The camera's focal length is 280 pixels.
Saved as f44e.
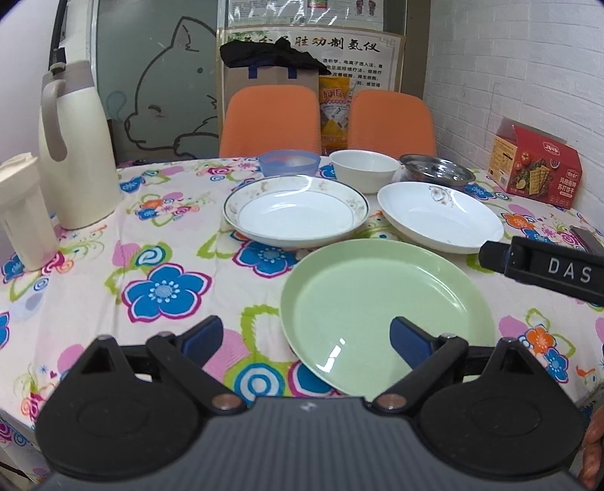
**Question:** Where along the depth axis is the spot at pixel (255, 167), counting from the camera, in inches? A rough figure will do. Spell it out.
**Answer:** twenty-one inches

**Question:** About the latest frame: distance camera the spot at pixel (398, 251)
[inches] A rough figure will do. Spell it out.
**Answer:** eleven inches

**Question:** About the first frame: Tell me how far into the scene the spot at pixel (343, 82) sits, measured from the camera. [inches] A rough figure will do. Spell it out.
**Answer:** forty-nine inches

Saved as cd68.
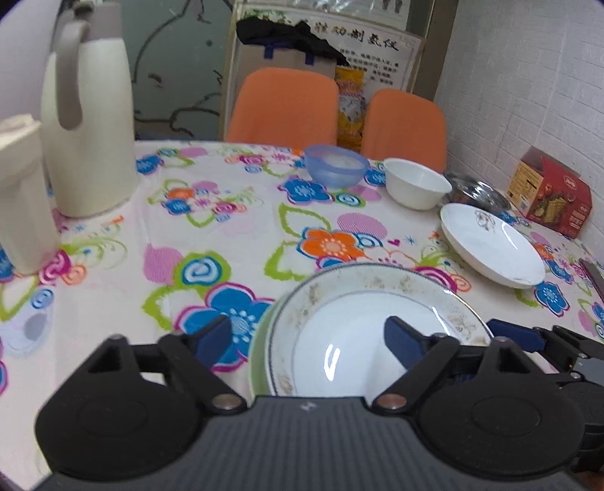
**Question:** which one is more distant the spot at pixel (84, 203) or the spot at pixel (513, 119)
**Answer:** the spot at pixel (513, 119)

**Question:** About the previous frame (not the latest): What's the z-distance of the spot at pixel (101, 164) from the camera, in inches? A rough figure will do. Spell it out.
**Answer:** thirteen inches

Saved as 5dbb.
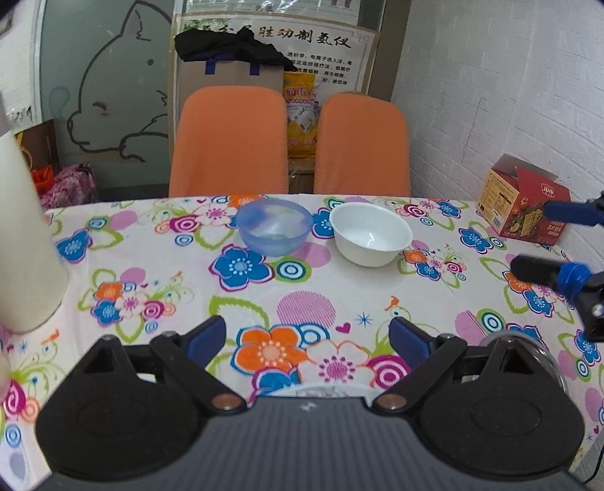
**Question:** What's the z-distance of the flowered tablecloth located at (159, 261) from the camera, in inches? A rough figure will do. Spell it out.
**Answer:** thirteen inches

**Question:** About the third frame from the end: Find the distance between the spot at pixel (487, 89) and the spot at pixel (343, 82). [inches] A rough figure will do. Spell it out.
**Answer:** twenty-eight inches

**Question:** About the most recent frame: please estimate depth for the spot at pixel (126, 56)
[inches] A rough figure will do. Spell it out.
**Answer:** thirty-four inches

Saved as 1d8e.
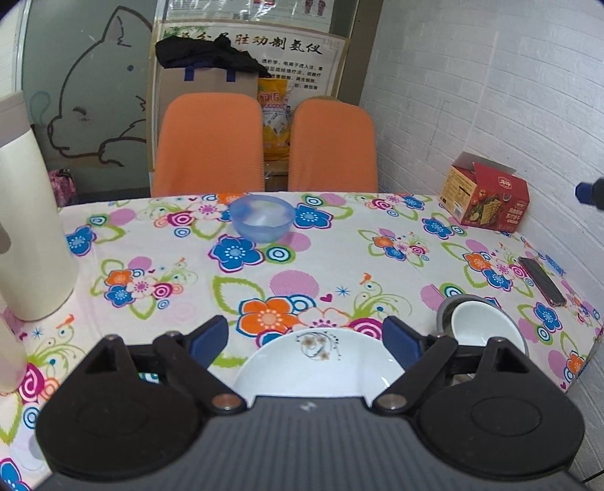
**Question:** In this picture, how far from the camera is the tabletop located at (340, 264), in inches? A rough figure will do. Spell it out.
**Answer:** sixteen inches

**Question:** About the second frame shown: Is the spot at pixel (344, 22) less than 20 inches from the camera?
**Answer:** nope

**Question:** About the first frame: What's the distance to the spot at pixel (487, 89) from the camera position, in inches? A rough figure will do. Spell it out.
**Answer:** thirty inches

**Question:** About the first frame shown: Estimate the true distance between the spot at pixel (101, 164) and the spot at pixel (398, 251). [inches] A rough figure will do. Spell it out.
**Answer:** seventeen inches

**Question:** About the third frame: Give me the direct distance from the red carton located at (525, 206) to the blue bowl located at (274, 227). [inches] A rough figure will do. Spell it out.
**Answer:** twenty inches

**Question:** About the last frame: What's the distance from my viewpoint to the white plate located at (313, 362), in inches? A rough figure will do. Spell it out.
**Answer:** ten inches

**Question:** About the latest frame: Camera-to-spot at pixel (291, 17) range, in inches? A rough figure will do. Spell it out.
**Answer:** thirty-nine inches

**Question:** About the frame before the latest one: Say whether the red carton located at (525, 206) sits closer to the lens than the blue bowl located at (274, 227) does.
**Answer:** nope

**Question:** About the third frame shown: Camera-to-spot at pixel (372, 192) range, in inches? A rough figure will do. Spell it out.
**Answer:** thirty-nine inches

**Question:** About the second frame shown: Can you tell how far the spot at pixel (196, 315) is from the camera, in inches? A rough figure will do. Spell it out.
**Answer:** eight inches

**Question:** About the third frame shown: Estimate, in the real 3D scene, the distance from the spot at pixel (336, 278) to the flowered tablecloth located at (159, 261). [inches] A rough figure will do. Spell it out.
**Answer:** nine inches

